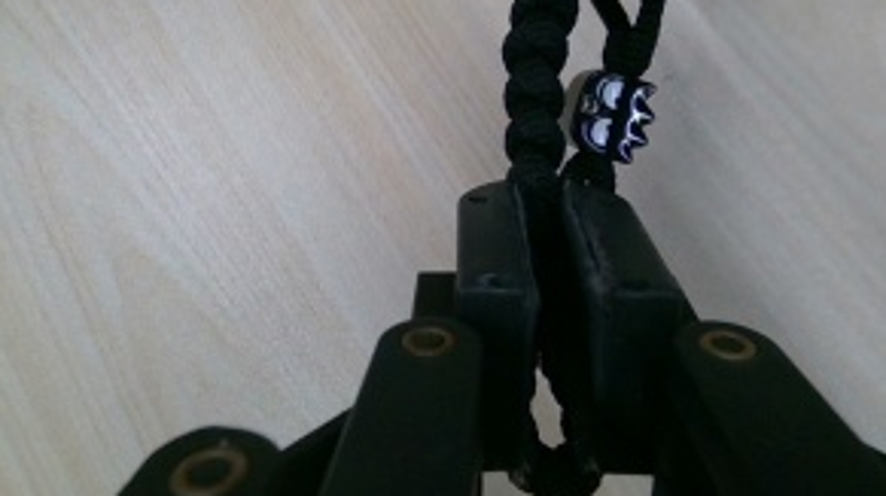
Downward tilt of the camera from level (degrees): 85 degrees
